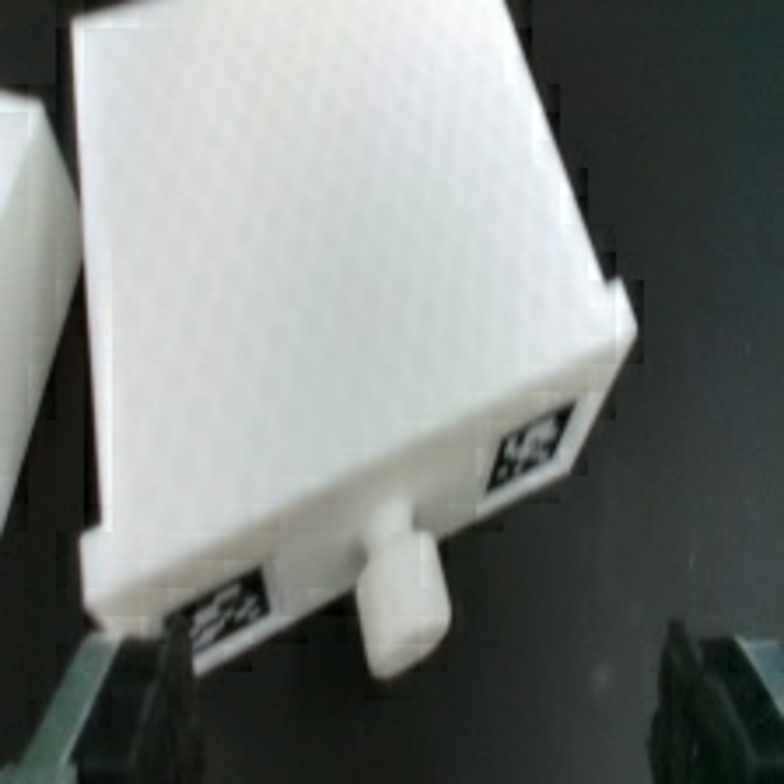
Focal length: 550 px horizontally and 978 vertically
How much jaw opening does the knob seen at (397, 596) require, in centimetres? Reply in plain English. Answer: The real-world width of the knob seen at (397, 596) is close to 2.0 cm.
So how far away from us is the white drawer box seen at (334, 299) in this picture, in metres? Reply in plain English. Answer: The estimated depth of the white drawer box seen at (334, 299) from the camera is 0.118 m.
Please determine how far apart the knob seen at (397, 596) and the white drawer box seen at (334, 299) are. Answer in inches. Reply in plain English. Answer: The direct distance between the knob seen at (397, 596) and the white drawer box seen at (334, 299) works out to 1.5 in.
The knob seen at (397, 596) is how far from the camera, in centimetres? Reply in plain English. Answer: The knob seen at (397, 596) sits 11.8 cm from the camera.
